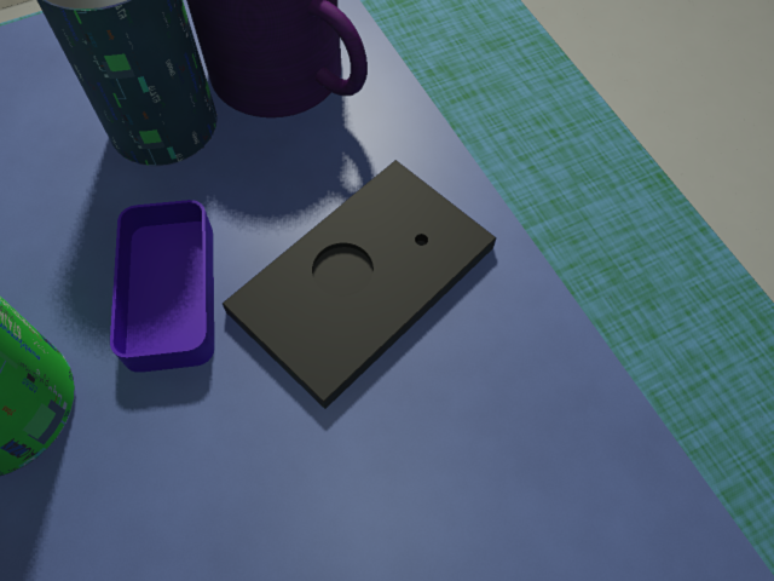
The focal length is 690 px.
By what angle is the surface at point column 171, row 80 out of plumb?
0°

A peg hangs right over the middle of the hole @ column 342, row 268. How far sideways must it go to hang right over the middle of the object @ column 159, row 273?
3.7 inches

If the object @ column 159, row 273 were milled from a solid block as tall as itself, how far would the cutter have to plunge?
0.8 inches

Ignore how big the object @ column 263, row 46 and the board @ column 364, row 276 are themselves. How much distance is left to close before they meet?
1.8 inches

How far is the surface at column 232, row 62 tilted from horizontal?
90°

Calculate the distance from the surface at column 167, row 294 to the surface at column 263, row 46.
5.8 inches

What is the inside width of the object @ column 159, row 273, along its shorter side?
1.7 inches

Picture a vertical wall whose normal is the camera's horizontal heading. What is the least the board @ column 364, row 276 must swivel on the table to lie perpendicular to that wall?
43°

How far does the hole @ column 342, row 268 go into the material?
0.2 inches

